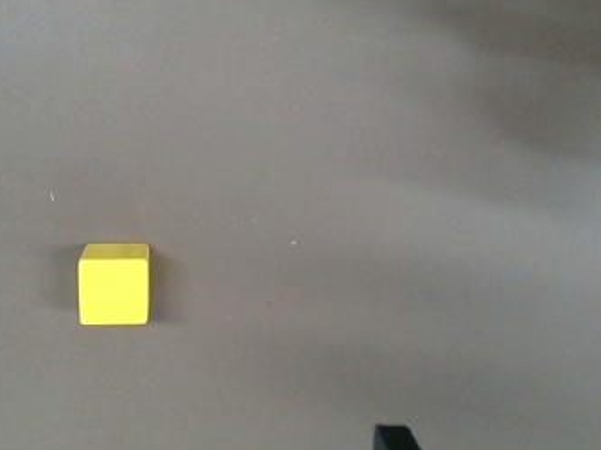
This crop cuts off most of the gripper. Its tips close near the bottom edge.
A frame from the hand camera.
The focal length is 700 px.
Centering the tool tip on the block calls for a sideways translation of 0.062 m to the left.
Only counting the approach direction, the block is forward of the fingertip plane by 0.335 m.
